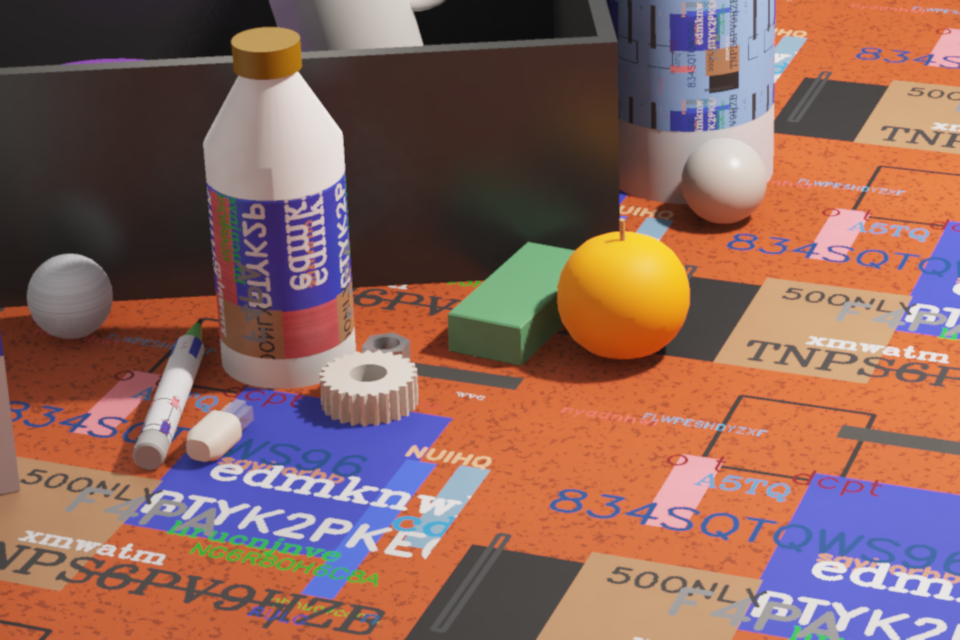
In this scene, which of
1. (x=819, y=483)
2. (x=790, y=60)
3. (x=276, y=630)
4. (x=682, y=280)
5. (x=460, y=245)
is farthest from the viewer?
(x=790, y=60)

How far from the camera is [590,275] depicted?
1.25m

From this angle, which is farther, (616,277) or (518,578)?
(616,277)

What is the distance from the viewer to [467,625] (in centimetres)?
108.7

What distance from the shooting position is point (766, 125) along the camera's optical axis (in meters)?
1.44

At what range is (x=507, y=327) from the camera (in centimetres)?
127.2

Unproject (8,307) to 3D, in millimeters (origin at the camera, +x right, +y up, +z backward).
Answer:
(-228, 6, -1351)

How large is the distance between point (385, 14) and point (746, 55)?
183 millimetres

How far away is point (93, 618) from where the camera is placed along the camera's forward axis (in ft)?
3.61

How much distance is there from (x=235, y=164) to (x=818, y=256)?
1.027ft

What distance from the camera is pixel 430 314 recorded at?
4.360 ft

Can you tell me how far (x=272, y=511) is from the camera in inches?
46.05

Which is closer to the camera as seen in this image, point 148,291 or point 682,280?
point 682,280

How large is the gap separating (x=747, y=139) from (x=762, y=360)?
18.7 centimetres

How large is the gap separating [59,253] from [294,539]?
259 mm

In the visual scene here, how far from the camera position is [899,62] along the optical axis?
5.233 feet

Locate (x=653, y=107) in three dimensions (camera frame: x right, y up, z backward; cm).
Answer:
(8.8, 10.7, -141.3)
